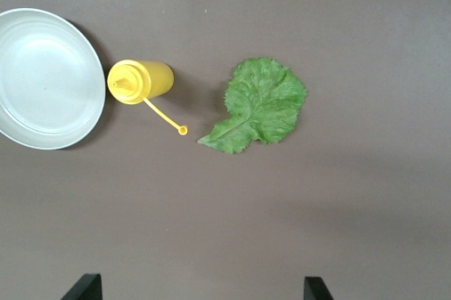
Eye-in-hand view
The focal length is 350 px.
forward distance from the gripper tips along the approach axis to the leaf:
34.7 cm.
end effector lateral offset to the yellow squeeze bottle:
Left 8.6 cm.
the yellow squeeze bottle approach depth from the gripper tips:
21.3 cm.
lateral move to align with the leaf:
Right 6.7 cm.
